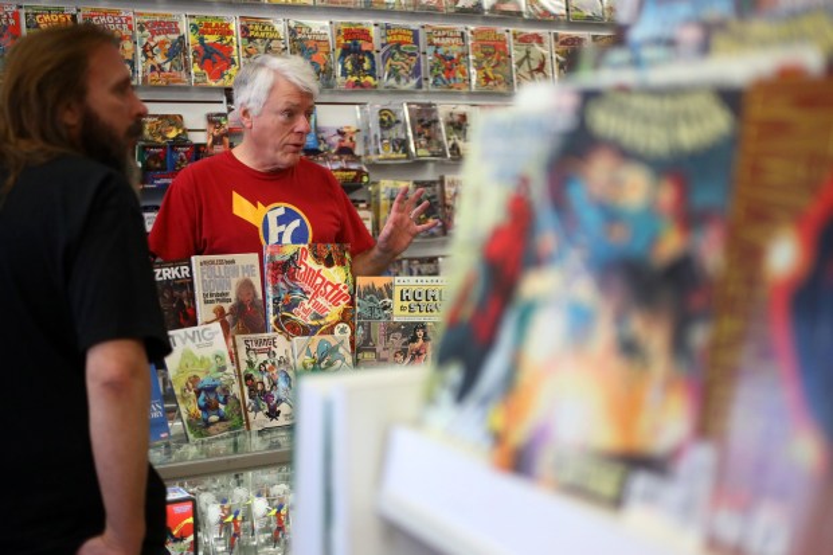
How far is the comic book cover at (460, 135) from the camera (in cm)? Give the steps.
Endpoints: (457, 104), (457, 159)
Real size ≈ 25.8 cm
Size in the image = 159 - 104 = 55 px
Focal length ≈ 990 px
Depth = focal length * real size / size in the image = 990 * 25.8 / 55 = 464.4 cm
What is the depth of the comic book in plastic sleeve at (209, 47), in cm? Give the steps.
Endpoints: (213, 16), (213, 86)
Real size ≈ 29.5 cm
Size in the image = 86 - 16 = 70 px
Depth = focal length * real size / size in the image = 990 * 29.5 / 70 = 417.2 cm
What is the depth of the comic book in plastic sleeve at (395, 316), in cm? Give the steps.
Endpoints: (356, 317), (441, 317)
Real size ≈ 22.0 cm
Size in the image = 441 - 356 = 85 px
Depth = focal length * real size / size in the image = 990 * 22.0 / 85 = 256.2 cm
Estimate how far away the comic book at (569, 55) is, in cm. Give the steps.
Endpoints: (561, 32), (561, 78)
Real size ≈ 22.8 cm
Size in the image = 78 - 32 = 46 px
Depth = focal length * real size / size in the image = 990 * 22.8 / 46 = 490.7 cm
